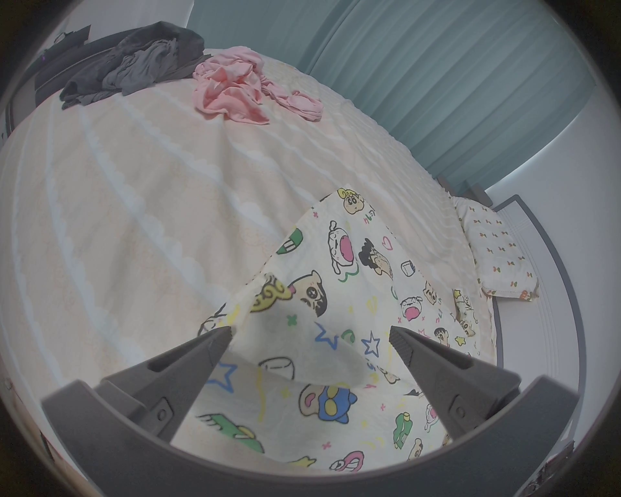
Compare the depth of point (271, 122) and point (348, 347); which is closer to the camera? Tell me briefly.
In the comparison between point (271, 122) and point (348, 347), the closer to the camera is point (348, 347).
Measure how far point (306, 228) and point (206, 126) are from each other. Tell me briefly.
The distance separating point (306, 228) and point (206, 126) is roughly 21.0 centimetres.
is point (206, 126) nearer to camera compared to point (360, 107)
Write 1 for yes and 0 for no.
1
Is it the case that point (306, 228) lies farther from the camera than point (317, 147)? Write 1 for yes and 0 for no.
0
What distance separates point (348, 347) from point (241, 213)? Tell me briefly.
The vector from point (348, 347) to point (241, 213) has a length of 15.0 centimetres.
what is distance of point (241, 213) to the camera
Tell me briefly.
Looking through the camera, point (241, 213) is about 14.6 centimetres away.
